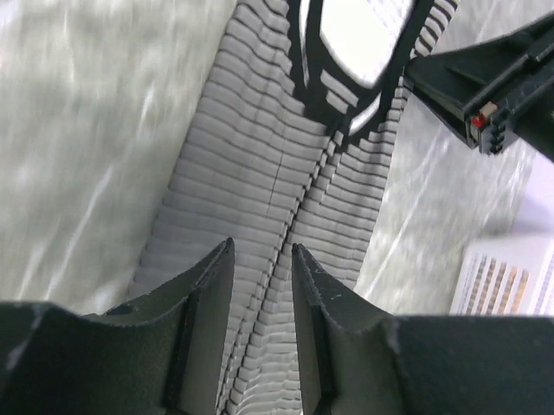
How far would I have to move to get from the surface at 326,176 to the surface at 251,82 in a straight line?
roughly 9.9 cm
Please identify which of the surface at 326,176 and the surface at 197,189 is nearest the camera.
the surface at 197,189
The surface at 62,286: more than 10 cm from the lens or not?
yes
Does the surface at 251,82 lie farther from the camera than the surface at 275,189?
no
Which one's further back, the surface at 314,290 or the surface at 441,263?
the surface at 441,263
